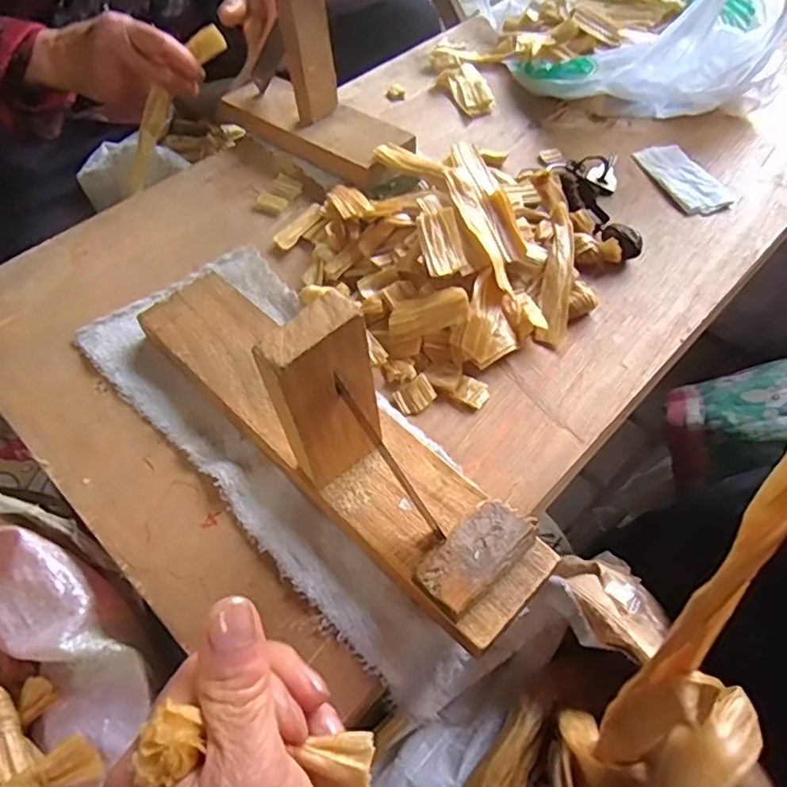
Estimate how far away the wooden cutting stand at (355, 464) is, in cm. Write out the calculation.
Edge pixels: (197, 277), (526, 606)
Real span ≈ 22.9 cm
Apparent span = sqrt((526 - 197)^2 + (606 - 277)^2) = 465 px
Focal length ≈ 600 px
Distance from the camera = focal length * real span / apparent span = 600 * 22.9 / 465 = 29.5 cm
